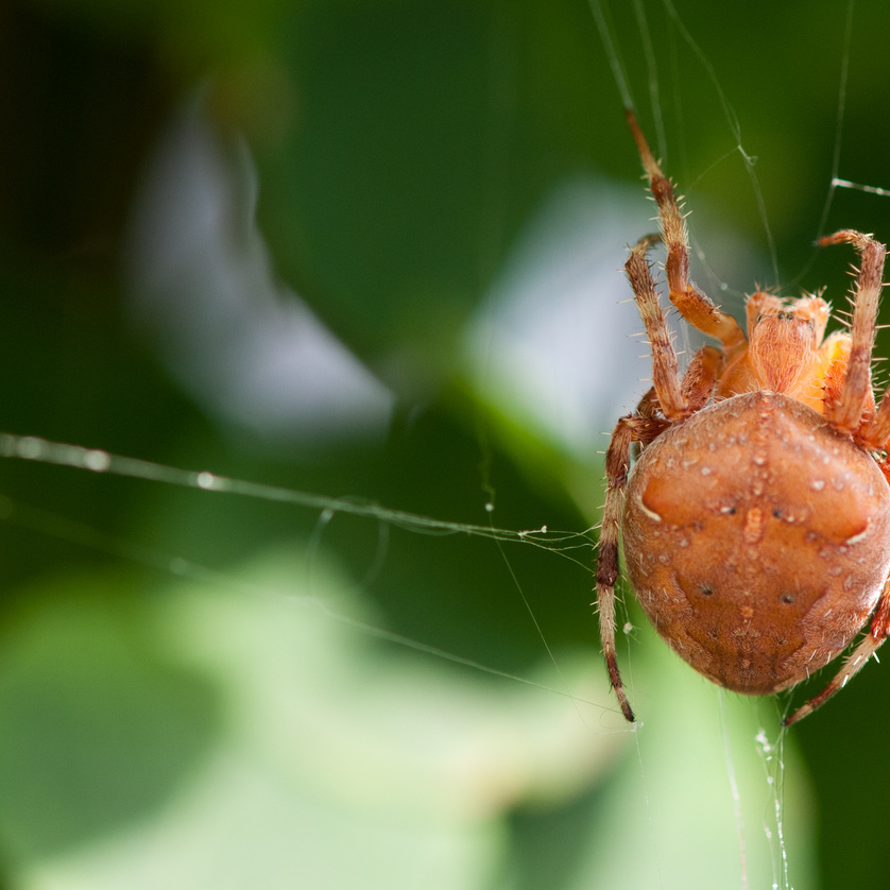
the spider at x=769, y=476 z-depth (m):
0.062
